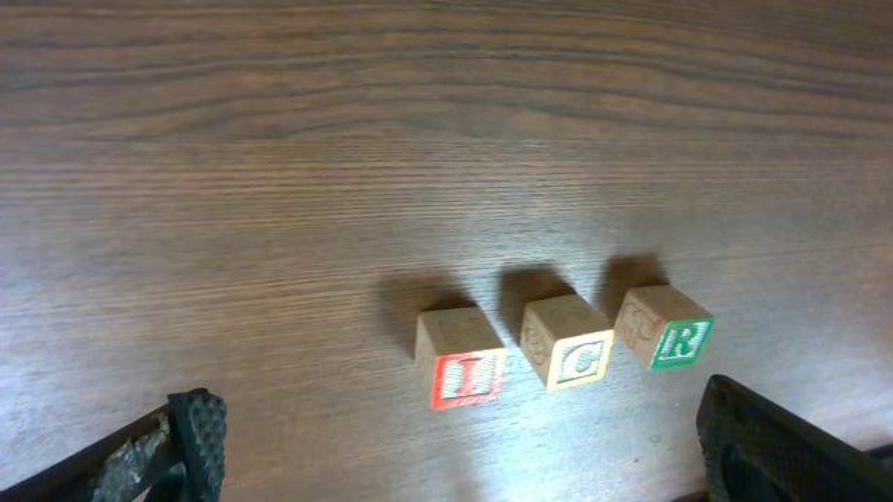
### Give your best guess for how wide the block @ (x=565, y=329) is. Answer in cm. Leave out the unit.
4.3

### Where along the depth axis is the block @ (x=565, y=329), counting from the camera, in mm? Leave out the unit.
200

